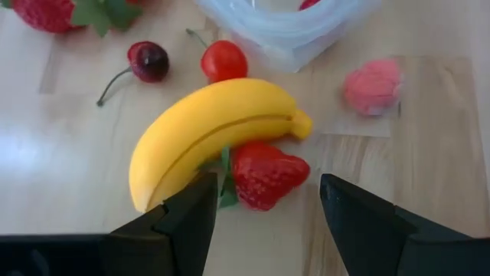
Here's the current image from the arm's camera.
right or left: where does the red cherry tomato at (224, 59) have to go to get to the dark cherry?
[A] right
[B] left

B

in the photo, does the yellow banana have to go down or up to get to the red cherry tomato at (224, 59)?
[A] up
[B] down

A

Looking at the picture, would you say the small strawberry at (266, 172) is left or right of the dark cherry?
[A] left
[B] right

B

Moving 3 cm along the pointing direction, do the gripper's fingertips overshoot the red cherry tomato at (224, 59)?
[A] Yes
[B] No

B

